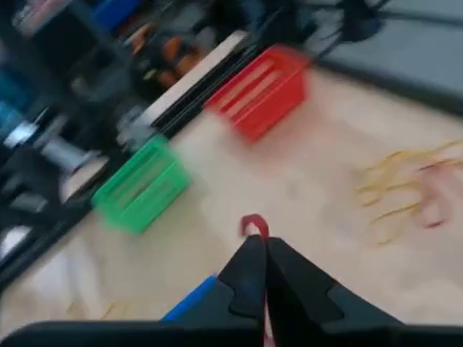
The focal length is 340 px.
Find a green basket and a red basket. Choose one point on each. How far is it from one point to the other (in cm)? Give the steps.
Green basket: at (131, 209), depth ≈ 51.8 cm
Red basket: at (278, 63), depth ≈ 58.6 cm
Difference across the image ≈ 34.0 cm
Depth difference = 58.6 - 51.8 = 6.8 cm
Total distance = √(difference across the image² + depth difference²) = √(34.0² + 6.8²) = 34.7 cm
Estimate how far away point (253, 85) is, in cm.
59.9
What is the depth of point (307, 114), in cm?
52.3
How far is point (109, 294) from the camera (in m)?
0.510
